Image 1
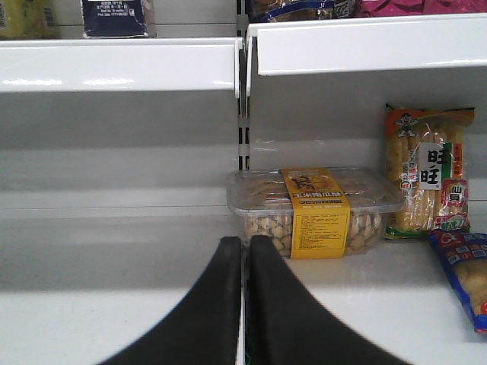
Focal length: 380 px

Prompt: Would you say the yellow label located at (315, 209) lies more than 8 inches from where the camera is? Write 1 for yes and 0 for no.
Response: 1

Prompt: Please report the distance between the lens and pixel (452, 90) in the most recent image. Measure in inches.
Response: 23.2 inches.

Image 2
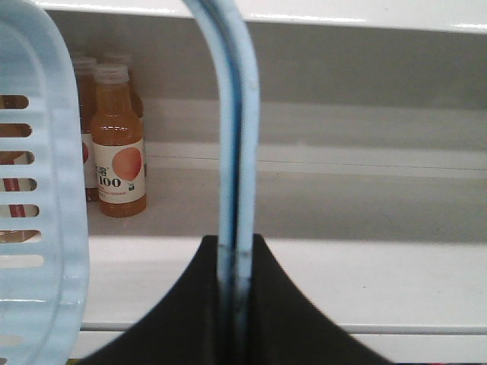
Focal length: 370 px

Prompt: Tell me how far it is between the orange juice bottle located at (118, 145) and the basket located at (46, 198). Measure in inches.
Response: 9.9 inches.

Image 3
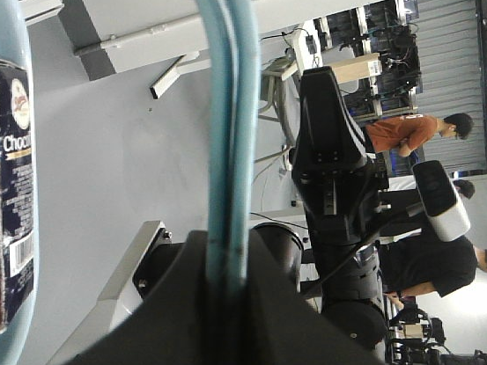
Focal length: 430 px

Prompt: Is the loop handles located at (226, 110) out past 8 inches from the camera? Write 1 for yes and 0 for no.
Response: 0

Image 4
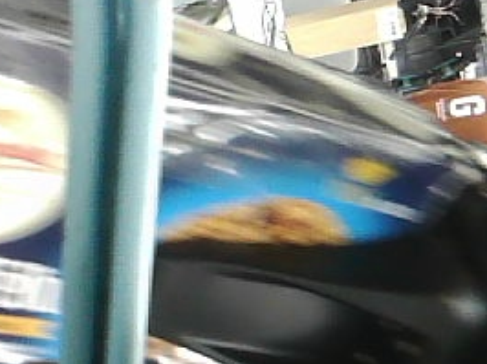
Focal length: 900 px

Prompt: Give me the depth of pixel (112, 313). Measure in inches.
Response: 3.8 inches.

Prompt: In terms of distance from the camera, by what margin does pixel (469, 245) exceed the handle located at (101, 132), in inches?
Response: 6.2 inches.

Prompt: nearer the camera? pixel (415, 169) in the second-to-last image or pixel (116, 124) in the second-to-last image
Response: Pixel (415, 169) in the second-to-last image.

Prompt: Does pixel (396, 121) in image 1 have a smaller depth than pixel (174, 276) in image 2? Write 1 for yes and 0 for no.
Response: 0

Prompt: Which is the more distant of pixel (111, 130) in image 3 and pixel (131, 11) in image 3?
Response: Pixel (111, 130) in image 3.

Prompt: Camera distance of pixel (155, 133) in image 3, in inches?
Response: 80.2 inches.

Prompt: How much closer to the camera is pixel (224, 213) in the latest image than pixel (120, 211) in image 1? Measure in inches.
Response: 16.7 inches.

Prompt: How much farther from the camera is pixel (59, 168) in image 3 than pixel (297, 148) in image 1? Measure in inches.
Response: 30.6 inches.

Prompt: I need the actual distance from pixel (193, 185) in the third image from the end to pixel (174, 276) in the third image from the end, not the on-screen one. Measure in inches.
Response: 8.5 inches.

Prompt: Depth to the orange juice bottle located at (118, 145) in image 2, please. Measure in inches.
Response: 19.4 inches.

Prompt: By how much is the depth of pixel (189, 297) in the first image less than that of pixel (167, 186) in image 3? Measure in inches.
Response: 79.2 inches.

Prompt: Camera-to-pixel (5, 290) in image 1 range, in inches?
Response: 19.3 inches.

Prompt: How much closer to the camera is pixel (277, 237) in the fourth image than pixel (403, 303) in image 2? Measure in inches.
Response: 5.7 inches.

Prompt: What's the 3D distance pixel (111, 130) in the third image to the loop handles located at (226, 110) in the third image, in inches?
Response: 67.2 inches.

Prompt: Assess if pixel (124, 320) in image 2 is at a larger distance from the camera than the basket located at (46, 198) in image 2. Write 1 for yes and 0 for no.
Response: 1

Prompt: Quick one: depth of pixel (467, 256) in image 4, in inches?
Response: 9.1 inches.

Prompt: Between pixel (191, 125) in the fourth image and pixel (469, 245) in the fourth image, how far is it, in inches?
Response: 3.7 inches.

